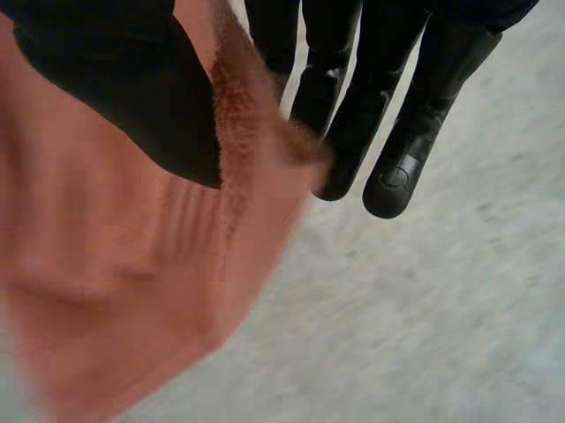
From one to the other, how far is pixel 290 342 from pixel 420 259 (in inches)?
10.62

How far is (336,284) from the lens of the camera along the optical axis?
0.594 meters

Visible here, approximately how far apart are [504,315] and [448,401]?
0.583 feet

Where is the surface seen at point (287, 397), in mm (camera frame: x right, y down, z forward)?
(13, 300, 548)

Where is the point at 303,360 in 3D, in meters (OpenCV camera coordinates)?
(0.039, 0.247, 0.562)

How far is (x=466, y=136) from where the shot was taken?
0.680 meters

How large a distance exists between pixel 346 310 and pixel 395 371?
0.126 meters

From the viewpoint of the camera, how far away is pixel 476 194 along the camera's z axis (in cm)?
64.8

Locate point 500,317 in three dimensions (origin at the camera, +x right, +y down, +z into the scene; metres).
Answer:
(0.382, 0.189, 0.596)

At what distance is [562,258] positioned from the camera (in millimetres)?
639

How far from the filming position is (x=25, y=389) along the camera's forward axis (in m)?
0.523

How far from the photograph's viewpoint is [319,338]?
1.874 ft

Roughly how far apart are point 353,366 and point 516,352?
0.282m

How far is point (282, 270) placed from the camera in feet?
1.948

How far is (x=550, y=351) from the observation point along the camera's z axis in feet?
1.926

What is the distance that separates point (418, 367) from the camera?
22.58 inches

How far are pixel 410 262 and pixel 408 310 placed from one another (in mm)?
83

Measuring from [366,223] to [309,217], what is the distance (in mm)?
104
